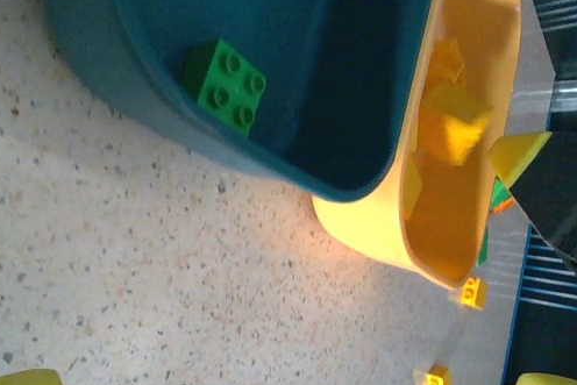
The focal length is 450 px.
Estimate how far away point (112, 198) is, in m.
0.183
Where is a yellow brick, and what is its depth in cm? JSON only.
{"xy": [439, 375], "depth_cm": 45.9}
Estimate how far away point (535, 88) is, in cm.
68.1
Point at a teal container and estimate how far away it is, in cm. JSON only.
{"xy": [328, 22], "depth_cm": 25.9}
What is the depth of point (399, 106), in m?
0.222
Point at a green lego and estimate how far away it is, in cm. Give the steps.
Position in the image: (227, 86)
Endpoints: (189, 56), (256, 107)
Span in pixels = √((256 − 189)² + (107 − 56)²) = 84 px
True span ≈ 3.6 cm
Distance from the camera = focal length × true span ÷ span in pixels = 450 × 3.6 ÷ 84 = 19.3 cm
